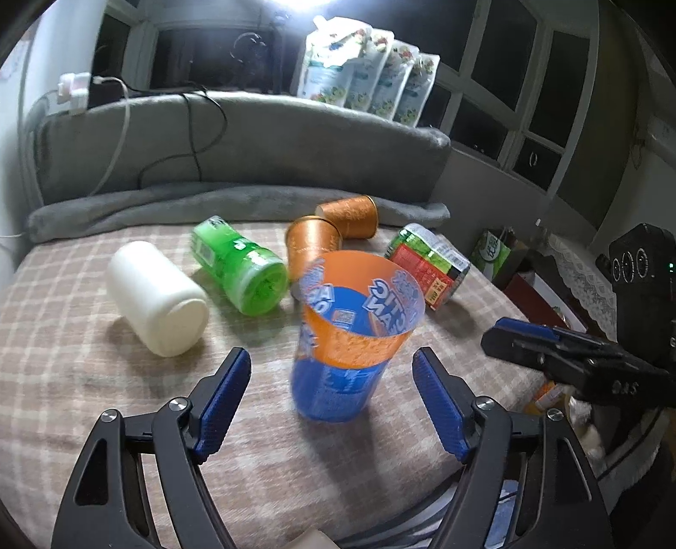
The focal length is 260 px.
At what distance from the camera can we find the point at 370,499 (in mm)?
139

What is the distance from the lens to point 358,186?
18.93 inches

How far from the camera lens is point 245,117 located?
12.86 inches

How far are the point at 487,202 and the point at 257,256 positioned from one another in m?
0.678

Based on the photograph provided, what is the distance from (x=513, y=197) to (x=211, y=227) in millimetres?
831

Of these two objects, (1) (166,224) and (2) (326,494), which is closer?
(2) (326,494)

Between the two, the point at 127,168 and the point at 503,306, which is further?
the point at 503,306

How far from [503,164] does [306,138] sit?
182.5 cm

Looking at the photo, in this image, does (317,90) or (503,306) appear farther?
(317,90)

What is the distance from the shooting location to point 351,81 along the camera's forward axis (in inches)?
17.45

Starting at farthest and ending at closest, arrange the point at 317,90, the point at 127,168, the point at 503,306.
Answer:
1. the point at 317,90
2. the point at 503,306
3. the point at 127,168

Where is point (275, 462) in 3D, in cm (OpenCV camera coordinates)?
(-4.4, 13.3, 14.9)

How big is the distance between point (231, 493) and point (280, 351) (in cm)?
13.5

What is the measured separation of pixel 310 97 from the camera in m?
0.442

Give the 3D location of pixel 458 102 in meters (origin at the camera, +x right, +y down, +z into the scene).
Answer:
(0.688, -0.977, 1.150)

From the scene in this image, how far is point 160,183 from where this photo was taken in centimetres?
33.0

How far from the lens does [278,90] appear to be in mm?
389

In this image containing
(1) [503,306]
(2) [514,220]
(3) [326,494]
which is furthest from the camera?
(2) [514,220]

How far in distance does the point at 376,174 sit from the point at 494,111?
58.76 inches

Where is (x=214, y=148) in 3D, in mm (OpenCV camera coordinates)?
(-186, -193, 336)

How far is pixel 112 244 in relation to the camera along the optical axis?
0.882 ft

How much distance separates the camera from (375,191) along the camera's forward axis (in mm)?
503

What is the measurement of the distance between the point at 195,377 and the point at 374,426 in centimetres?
15.4
